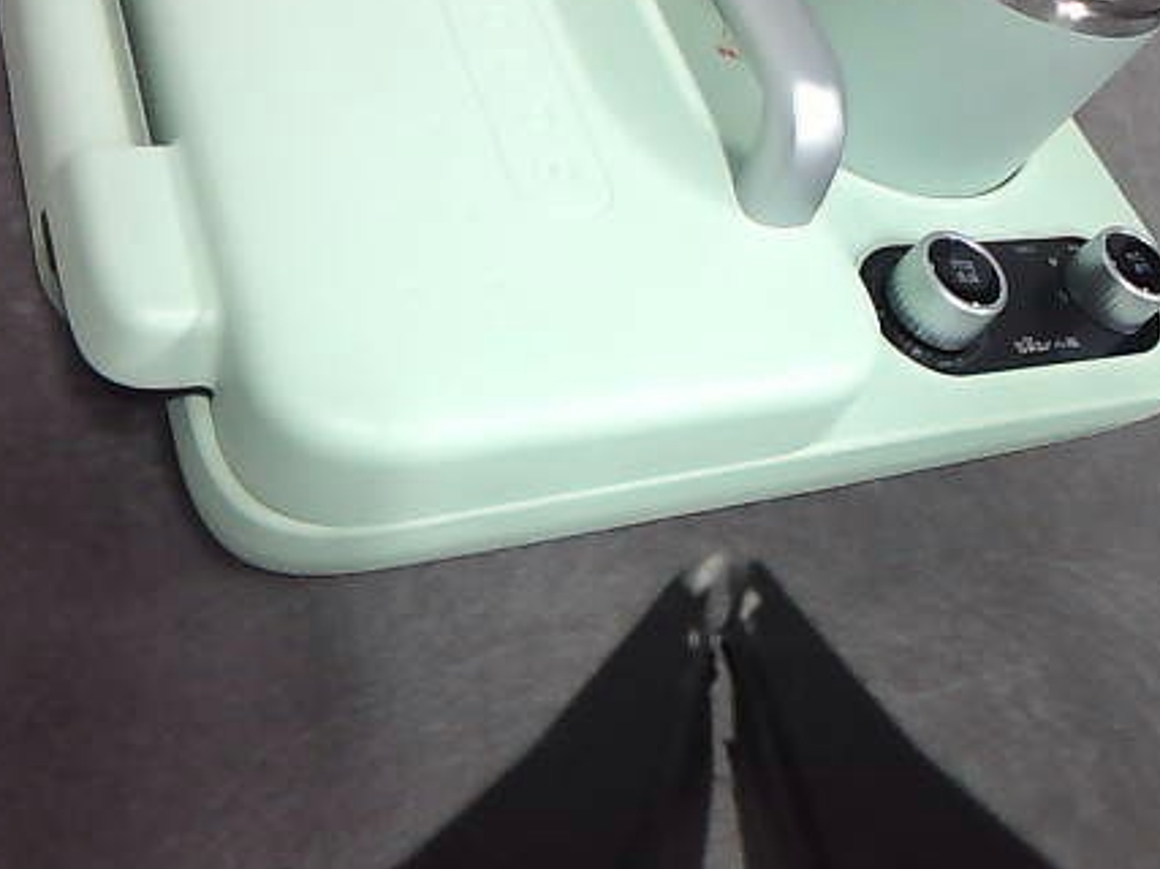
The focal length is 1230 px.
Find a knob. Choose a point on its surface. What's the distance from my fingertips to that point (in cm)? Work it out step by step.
Where the fingertips would meet: at (731, 607), depth ≈ 12.3 cm
Knob: at (946, 283), depth ≈ 36.9 cm
Ahead = object depth − fingertip depth = 36.9 − 12.3 = 24.6 cm
Right of the fingertips ≈ 6.7 cm
Down from the fingertips ≈ -3.8 cm
Distance = √(ahead² + right² + down²) = √(24.6² + 6.7² + (-3.8)²) = 25.8 cm
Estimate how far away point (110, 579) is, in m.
0.291
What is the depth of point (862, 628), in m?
0.378
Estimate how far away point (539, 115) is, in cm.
31.8
